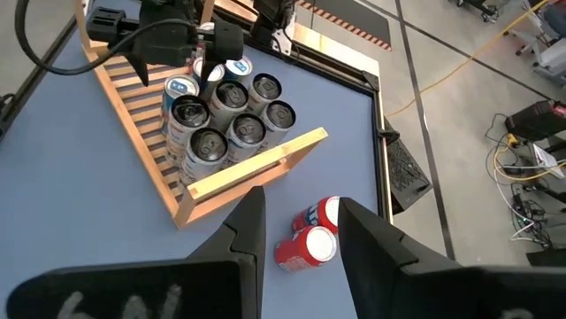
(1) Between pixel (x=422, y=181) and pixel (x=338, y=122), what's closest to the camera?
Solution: Pixel (x=338, y=122).
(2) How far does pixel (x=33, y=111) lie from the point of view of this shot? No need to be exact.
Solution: 0.47 meters.
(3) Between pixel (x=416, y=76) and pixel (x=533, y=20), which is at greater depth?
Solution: Pixel (x=533, y=20).
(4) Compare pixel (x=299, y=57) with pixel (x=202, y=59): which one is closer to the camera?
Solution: Pixel (x=202, y=59).
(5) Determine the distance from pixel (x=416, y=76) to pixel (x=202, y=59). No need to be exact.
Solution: 2.81 meters.
